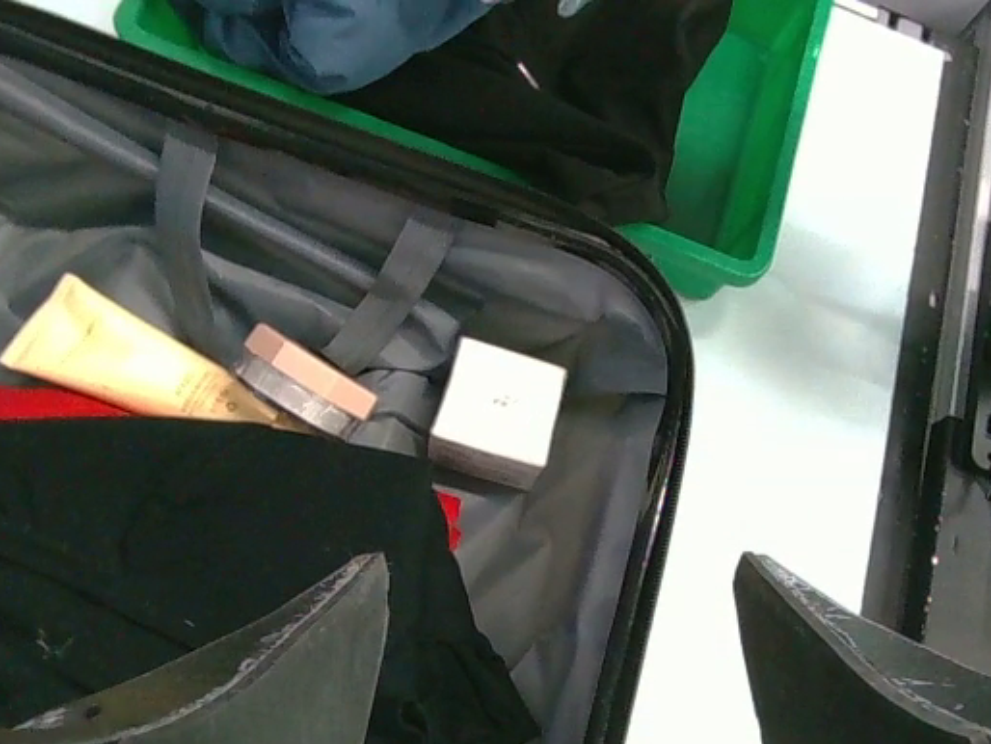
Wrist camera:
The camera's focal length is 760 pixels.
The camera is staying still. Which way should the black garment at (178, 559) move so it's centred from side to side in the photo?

Right

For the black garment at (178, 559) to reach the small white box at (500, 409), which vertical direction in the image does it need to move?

Up

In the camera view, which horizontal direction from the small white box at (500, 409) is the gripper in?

Right

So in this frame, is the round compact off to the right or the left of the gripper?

Left

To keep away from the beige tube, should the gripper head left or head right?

Right

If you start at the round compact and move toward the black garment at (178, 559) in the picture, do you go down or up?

Down

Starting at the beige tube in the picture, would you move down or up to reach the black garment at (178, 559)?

Down

